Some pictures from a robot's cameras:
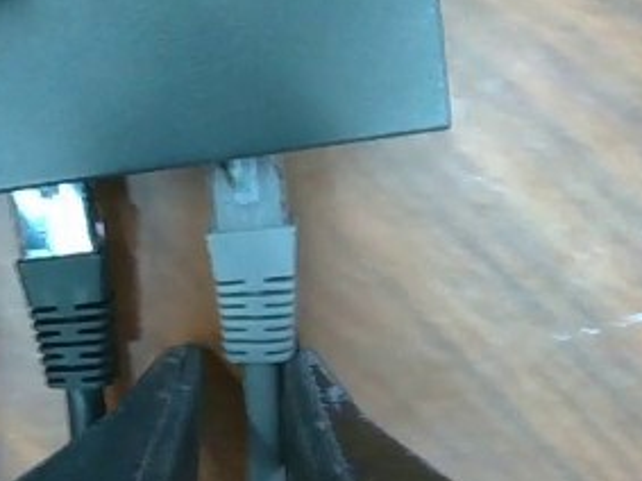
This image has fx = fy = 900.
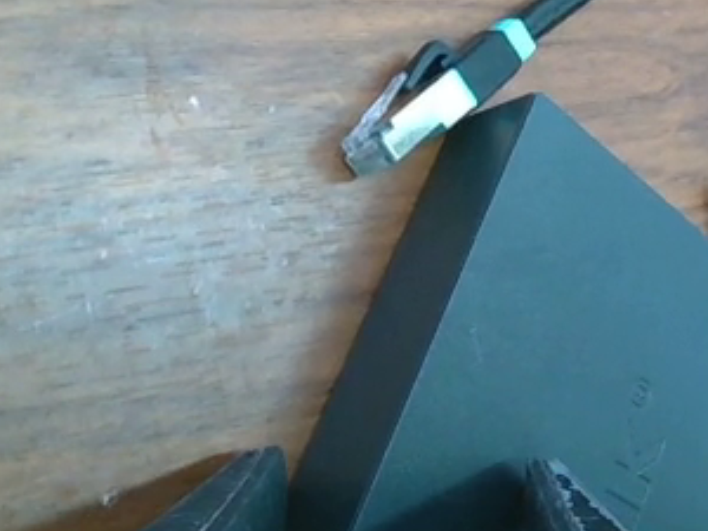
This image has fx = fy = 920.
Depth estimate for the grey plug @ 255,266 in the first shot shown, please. That's 5.1 inches.
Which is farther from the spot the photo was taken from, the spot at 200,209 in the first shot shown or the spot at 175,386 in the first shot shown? the spot at 200,209 in the first shot shown
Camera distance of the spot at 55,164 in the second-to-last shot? 4.6 inches, roughly.
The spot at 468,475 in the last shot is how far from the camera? About 5.6 inches.
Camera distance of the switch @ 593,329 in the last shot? 6.1 inches from the camera.
